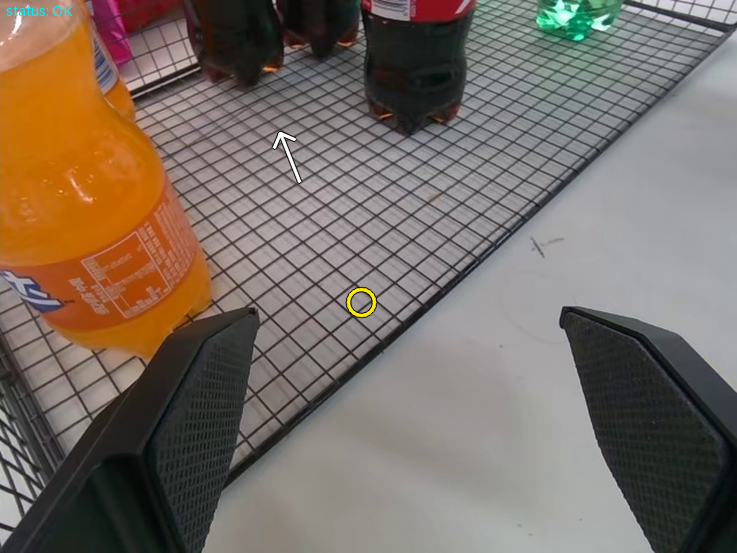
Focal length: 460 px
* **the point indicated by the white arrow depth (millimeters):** 286
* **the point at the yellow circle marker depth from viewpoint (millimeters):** 204
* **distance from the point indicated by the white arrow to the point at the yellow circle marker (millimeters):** 141
